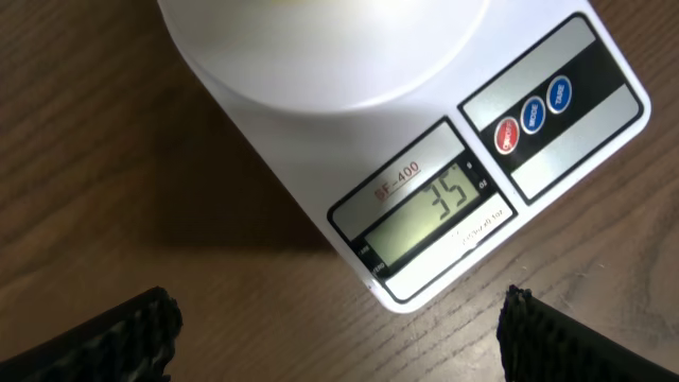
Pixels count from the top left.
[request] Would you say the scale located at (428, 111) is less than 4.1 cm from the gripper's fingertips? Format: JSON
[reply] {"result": false}
